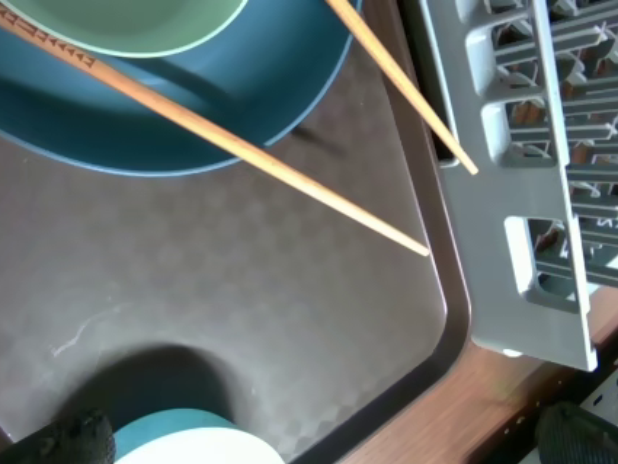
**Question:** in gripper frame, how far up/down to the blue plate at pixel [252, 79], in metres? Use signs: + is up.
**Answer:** 0.051

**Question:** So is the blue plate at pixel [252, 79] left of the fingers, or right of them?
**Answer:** left

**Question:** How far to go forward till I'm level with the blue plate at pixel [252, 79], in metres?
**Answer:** 0.183

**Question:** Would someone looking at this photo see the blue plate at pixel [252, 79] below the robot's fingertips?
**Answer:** no

